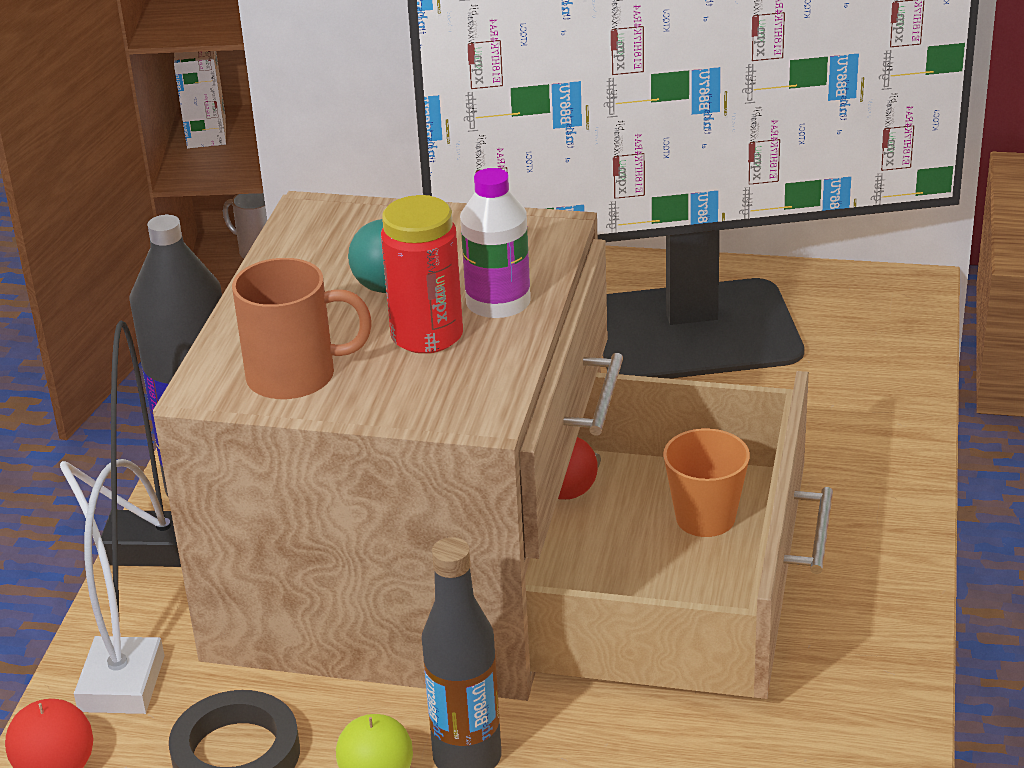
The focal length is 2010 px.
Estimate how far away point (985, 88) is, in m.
2.211
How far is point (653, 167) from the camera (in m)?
2.125
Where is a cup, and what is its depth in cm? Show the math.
Location: (706, 479)
Edges: (701, 429), (722, 533)
Size in the image = sqrt((722 - 701)**2 + (533 - 429)**2) = 106 px
Actual size ~ 10.3 cm
Distance = focal length * actual size / size in the image = 2010 * 10.3 / 106 = 195.3 cm
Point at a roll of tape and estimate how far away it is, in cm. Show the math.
Location: (236, 713)
Edges: (172, 728), (297, 728)
Size in the image = 297 - 172 = 125 px
Actual size ~ 11.0 cm
Distance = focal length * actual size / size in the image = 2010 * 11.0 / 125 = 176.9 cm
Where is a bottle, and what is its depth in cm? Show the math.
Location: (460, 666)
Edges: (423, 656), (494, 650)
Size in the image = sqrt((494 - 423)**2 + (656 - 650)**2) = 71 px
Actual size ~ 5.8 cm
Distance = focal length * actual size / size in the image = 2010 * 5.8 / 71 = 164.2 cm
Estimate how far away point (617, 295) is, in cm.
231.0
